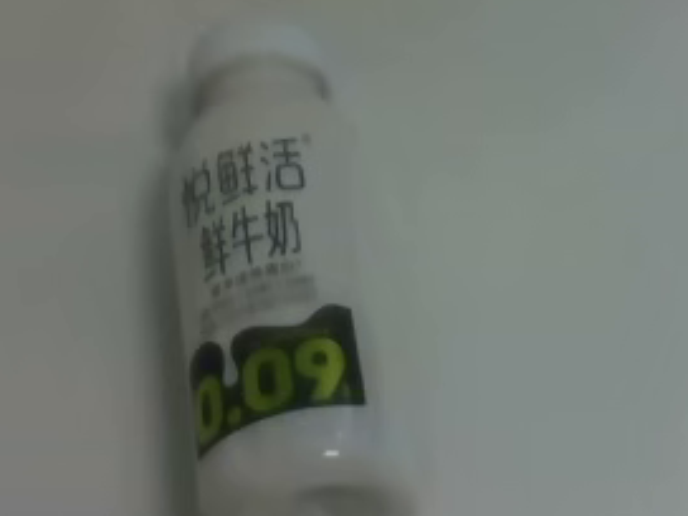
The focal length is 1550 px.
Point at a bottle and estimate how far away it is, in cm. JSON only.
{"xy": [299, 479], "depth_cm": 35.3}
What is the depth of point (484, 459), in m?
0.406
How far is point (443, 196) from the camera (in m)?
0.453
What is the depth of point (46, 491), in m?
0.398
